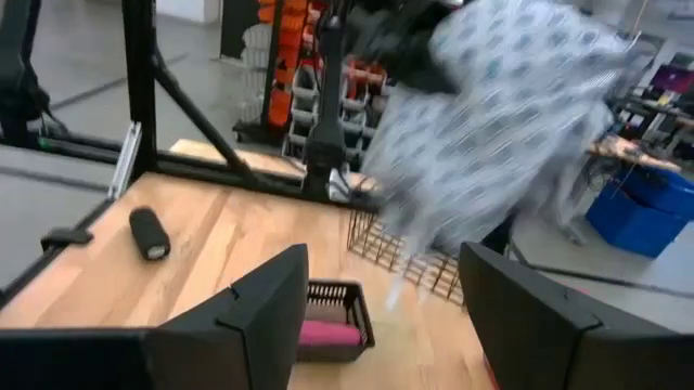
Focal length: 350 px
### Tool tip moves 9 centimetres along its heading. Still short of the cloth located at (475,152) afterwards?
yes

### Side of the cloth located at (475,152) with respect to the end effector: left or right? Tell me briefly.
Aligning the TCP with the cloth located at (475,152) requires a shift to the right.

